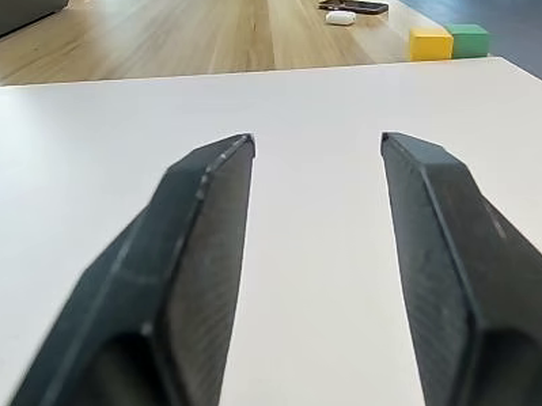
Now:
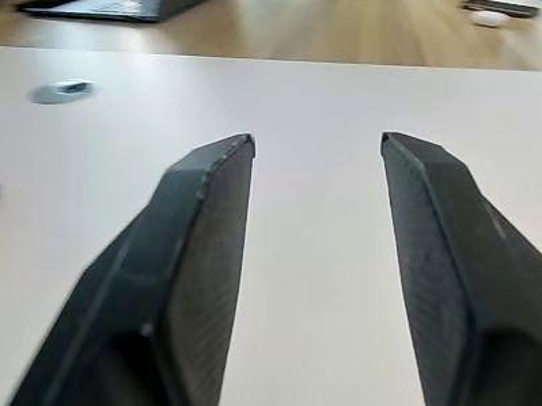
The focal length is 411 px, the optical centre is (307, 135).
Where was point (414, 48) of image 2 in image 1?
[268, 52]
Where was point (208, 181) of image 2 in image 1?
on the gripper
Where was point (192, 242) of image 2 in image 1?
on the gripper
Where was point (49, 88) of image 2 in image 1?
out of view
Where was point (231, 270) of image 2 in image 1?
on the gripper
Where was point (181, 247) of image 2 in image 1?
on the gripper
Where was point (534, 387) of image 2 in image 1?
on the gripper
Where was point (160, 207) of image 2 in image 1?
on the gripper
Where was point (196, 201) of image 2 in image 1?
on the gripper
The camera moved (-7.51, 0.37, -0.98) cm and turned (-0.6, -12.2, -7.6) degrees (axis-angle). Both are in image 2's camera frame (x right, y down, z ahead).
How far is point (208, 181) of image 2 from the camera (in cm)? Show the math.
Same point in image 1: it moves with the camera, so can't triangulate
Estimated depth ≈ 7.0 cm
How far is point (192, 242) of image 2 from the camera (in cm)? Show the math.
Same point in image 1: it moves with the camera, so can't triangulate
Estimated depth ≈ 6.1 cm
